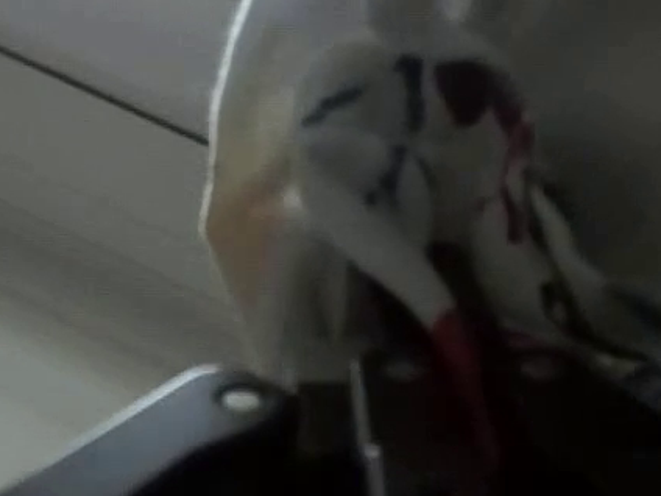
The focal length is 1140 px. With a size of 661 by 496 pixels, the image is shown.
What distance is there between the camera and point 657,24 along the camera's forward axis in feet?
0.427

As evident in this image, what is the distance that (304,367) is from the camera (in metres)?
0.156

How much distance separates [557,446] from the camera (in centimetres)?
11.4

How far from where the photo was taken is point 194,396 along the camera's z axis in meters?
0.120

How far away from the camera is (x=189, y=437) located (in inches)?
4.43

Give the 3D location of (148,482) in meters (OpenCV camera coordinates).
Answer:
(-0.017, 0.022, 0.105)

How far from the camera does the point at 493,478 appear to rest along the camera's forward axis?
106 mm

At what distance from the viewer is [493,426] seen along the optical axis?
123 mm

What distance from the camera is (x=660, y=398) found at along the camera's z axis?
0.133m

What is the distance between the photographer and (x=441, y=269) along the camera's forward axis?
145 millimetres
